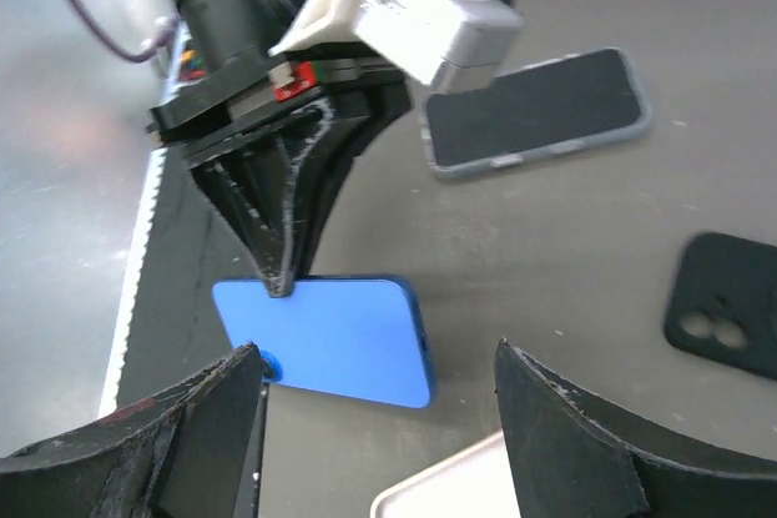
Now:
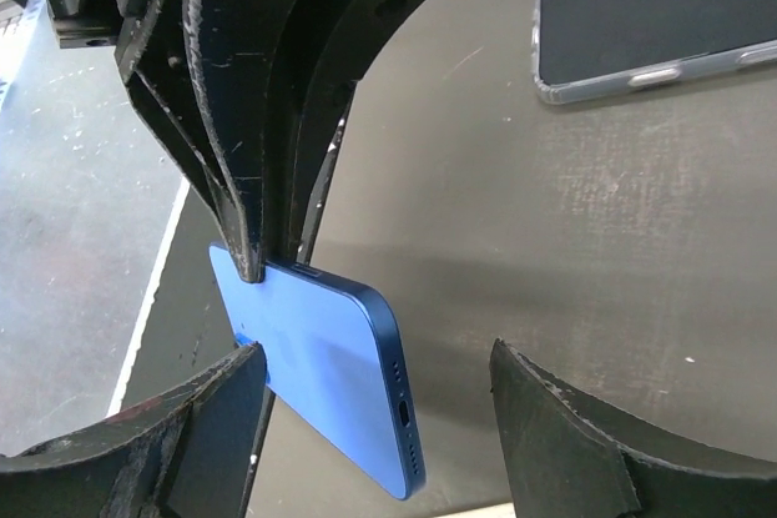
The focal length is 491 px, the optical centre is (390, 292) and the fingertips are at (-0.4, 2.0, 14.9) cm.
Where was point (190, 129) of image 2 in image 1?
[249, 195]
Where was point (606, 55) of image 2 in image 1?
[475, 147]
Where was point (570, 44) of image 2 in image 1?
[451, 140]
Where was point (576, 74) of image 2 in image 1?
[458, 159]
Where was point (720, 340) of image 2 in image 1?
[575, 320]
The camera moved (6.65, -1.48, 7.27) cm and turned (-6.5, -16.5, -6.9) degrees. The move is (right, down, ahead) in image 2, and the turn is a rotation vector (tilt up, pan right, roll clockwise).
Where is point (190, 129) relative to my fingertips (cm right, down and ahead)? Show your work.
In image 1: (249, 195)
Lens distortion: small
With the camera's turn undone = (249, 195) rotated by (6.5, 16.5, 6.9) degrees = (408, 132)
Shift in x = 408 - 190 = 218 px
Pixels from centre = 408 - 390 = 18 px
Depth = (focal length * move right - pixels from centre * move ahead) / shift = (491 * 6.65 - 18 * 7.27) / 218 = (3265.15 - 130.86) / 218 = 3134.29 / 218 = 14.4 cm
Right of the camera = (x - centre x) * depth / focal length = (190 - 390) * 14.4 / 491 = -5.9 cm
Down from the camera = (y - centre y) * depth / focal length = (129 - 292) * 14.4 / 491 = -4.8 cm
Offset = (right, down, depth) - fingertips = (-5.9, -4.8, 14.4) - (-0.4, 2.0, 14.9) = (-5.5, -6.8, -0.5) cm
Would the fingertips close on that exact spot? no
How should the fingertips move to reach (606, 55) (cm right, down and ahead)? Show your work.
In image 1: (475, 147)
Lens distortion: small
With the camera's turn undone = (475, 147) rotated by (6.5, 16.5, 6.9) degrees = (664, 87)
Shift in x = 664 - 606 = 58 px
Pixels from centre = 664 - 390 = 274 px
Depth = (focal length * move right - pixels from centre * move ahead) / shift = (491 * 6.65 - 274 * 7.27) / 58 = (3265.15 - 1991.98) / 58 = 1273.17 / 58 = 22.0 cm
Right of the camera: about 9.9 cm
Down from the camera: about -10.8 cm
Offset = (right, down, depth) - fingertips = (9.9, -10.8, 22.0) - (-0.4, 2.0, 14.9) = (10.3, -12.8, 7.1) cm
Would the fingertips close on that exact spot? no
